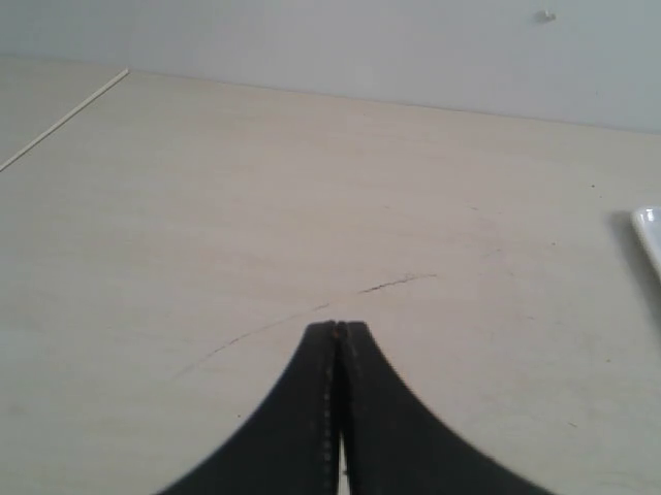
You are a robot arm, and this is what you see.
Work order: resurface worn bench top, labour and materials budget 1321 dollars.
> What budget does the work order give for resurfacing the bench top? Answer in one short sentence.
The work order gives a budget of 1321 dollars.
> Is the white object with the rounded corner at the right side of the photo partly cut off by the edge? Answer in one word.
Yes
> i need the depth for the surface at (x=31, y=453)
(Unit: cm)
26.9cm
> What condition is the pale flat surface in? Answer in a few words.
Scratched and marked
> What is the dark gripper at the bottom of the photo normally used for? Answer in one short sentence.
It is used for grasping and picking up objects.
